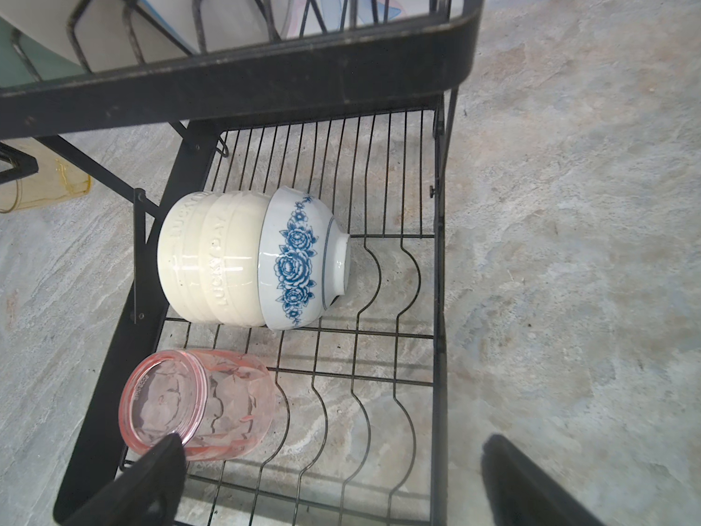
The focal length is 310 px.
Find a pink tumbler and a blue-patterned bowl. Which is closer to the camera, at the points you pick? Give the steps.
Pink tumbler: pixel (201, 394), depth ≈ 20.2 cm
Blue-patterned bowl: pixel (303, 243), depth ≈ 22.3 cm
Depths: 20.2 < 22.3
Closer: pink tumbler
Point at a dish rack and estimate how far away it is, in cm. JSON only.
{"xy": [359, 465], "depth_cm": 26.4}
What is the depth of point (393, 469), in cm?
25.7
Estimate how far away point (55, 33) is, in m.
0.101
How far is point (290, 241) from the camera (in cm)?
22.1
